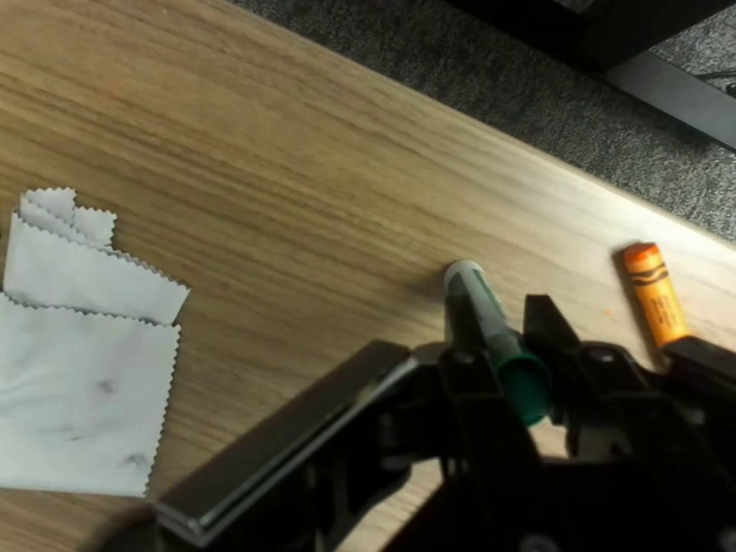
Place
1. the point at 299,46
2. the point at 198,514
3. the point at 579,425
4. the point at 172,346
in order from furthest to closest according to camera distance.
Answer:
the point at 172,346 > the point at 299,46 > the point at 579,425 > the point at 198,514

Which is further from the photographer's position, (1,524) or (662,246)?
(1,524)

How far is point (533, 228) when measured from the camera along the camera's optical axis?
24.0cm

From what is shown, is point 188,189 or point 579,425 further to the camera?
point 188,189

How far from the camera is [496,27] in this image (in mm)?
849

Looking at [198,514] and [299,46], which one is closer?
[198,514]

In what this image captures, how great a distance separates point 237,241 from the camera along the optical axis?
9.94 inches

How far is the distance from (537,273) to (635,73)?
74.4cm

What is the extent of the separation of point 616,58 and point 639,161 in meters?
0.233

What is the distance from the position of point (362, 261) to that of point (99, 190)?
118 millimetres

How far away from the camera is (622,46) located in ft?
2.250

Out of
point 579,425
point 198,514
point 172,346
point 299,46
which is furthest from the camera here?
point 172,346

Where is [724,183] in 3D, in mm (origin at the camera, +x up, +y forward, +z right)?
(156, 912, 603)

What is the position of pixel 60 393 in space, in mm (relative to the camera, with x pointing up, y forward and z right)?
(-53, 264, -138)

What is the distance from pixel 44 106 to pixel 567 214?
8.92 inches

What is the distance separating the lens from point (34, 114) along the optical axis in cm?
24.8

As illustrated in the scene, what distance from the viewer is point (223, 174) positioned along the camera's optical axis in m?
0.248

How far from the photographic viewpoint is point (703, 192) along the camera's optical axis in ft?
3.007

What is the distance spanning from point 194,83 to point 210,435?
15.8cm

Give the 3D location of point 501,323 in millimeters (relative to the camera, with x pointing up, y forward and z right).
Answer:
(-13, 152, 37)

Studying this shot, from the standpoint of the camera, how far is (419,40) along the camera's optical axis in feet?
2.957

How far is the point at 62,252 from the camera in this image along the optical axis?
0.253 m

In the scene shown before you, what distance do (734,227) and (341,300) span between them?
3.054 feet
